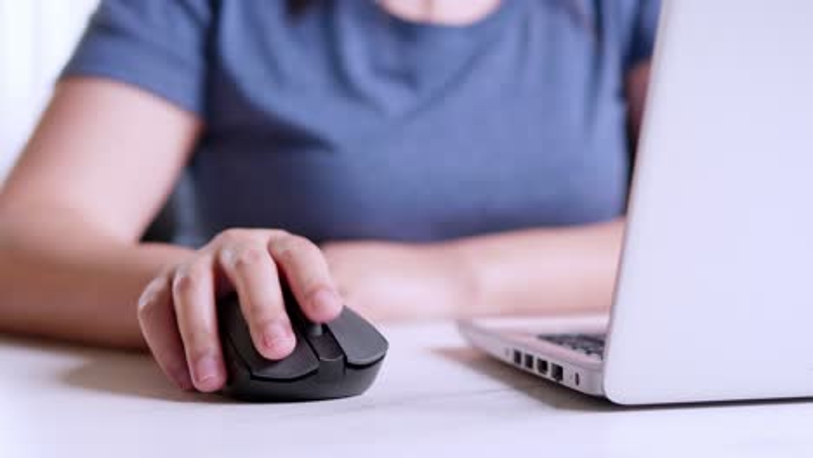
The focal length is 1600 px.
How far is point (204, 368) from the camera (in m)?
0.69
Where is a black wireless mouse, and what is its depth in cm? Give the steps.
Location: (310, 359)
Endpoints: (224, 356), (383, 358)
Apparent size = √((383 − 224)² + (358 − 356)²) = 159 px
Physical size ≈ 6.8 cm
Depth = focal length × physical size ÷ apparent size = 1600 × 6.8 ÷ 159 = 68.4 cm
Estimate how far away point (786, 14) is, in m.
0.62
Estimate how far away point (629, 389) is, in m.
0.66
